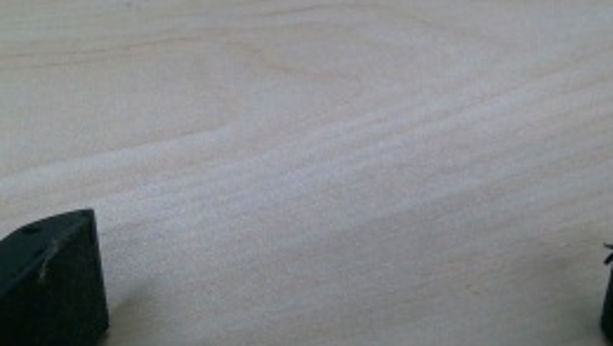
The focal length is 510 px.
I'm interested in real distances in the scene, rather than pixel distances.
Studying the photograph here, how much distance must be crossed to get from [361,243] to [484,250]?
0.084 feet

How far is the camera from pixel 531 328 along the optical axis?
9.8 centimetres

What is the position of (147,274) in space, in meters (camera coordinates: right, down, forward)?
(-0.033, 0.021, 0.105)

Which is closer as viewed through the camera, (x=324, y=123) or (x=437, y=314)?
(x=437, y=314)

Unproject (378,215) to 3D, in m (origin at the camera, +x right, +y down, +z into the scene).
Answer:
(0.016, 0.009, 0.110)

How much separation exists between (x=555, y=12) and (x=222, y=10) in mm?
87

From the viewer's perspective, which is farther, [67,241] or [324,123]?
[324,123]

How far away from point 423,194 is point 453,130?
18 mm

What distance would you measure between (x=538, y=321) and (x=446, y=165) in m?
0.038

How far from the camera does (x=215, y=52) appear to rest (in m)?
0.132

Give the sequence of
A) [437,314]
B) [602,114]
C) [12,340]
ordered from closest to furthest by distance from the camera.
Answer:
[12,340]
[437,314]
[602,114]

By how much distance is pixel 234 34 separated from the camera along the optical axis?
0.441ft

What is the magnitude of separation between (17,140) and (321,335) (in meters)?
0.084

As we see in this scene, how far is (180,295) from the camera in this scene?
103 mm

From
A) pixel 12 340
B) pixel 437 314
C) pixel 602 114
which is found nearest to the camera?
pixel 12 340

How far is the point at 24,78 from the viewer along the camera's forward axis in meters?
0.129

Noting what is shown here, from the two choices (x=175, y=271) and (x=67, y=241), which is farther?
(x=175, y=271)

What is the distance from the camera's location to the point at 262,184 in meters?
0.114

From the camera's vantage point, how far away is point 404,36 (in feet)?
0.436

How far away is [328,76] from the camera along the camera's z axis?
127 mm

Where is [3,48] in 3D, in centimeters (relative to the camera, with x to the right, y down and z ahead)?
(-7.8, -3.2, 13.4)

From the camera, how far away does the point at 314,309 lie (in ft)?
0.331
